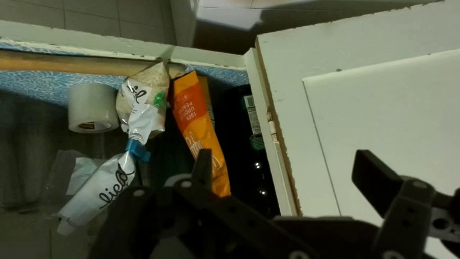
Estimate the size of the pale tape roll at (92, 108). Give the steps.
Actual size: about 7.0 cm
Opposite edges: (91, 82), (94, 133)
Size in the image = sqrt((94 - 91)^2 + (133 - 82)^2) = 51 px
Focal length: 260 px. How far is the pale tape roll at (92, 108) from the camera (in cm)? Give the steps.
Distance from the camera = focal length * actual size / size in the image = 260 * 7.0 / 51 = 35.7 cm
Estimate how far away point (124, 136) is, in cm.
45.3
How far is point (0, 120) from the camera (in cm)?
31.3
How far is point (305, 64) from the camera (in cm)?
33.8
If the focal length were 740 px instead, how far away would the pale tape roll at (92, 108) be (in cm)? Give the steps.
Distance from the camera = focal length * actual size / size in the image = 740 * 7.0 / 51 = 101.6 cm
